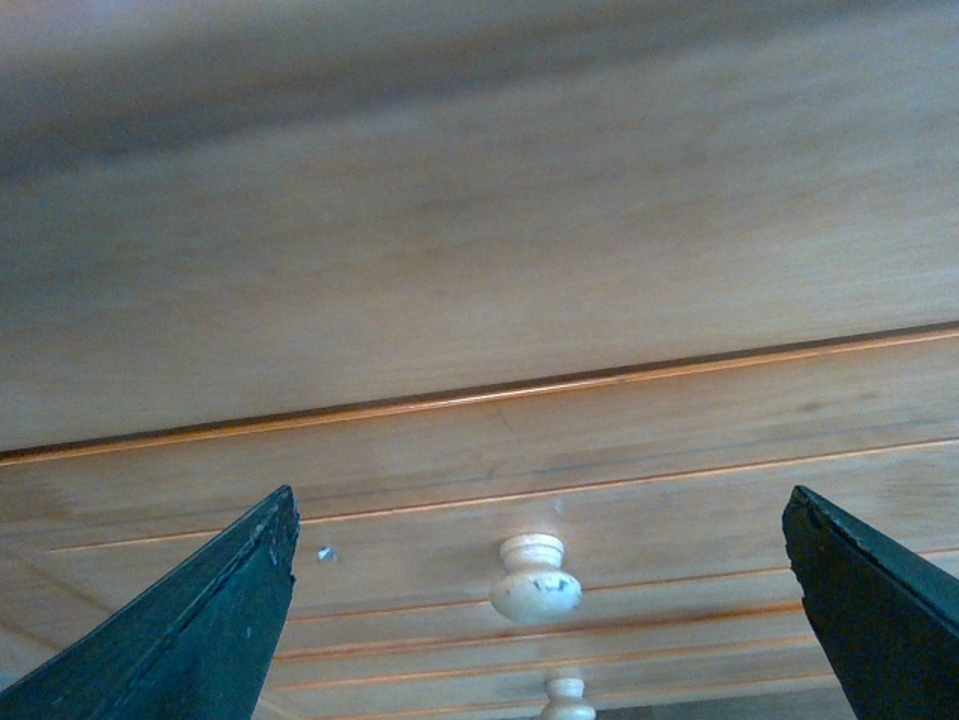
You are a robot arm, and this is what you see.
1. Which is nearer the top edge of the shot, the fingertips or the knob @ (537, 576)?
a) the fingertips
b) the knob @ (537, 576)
a
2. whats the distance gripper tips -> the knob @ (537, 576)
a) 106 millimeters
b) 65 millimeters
b
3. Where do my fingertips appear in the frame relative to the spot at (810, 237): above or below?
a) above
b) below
b
